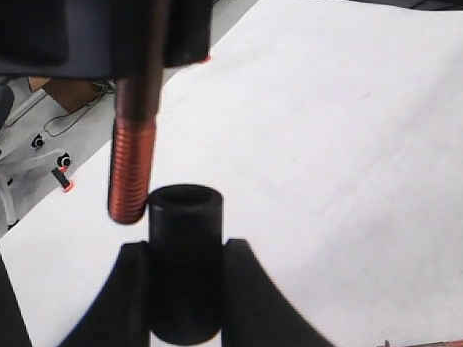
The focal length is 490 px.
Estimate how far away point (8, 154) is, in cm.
283.1
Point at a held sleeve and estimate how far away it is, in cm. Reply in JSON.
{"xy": [186, 207], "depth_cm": 10.6}
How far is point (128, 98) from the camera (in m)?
0.102
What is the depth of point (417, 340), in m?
0.357
